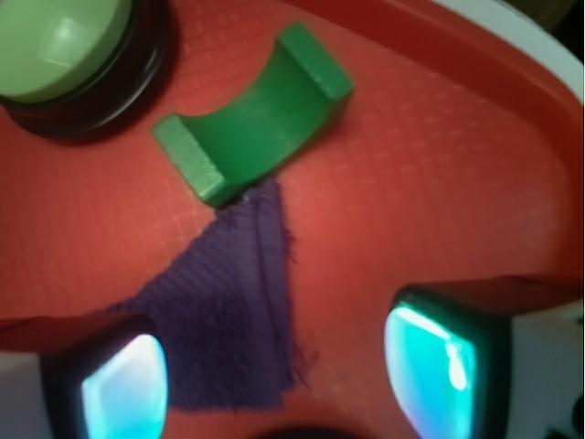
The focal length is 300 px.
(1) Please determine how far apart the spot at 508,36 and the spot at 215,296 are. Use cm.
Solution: 16.9
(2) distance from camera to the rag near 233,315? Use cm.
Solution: 10.4
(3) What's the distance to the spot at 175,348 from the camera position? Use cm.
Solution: 10.4
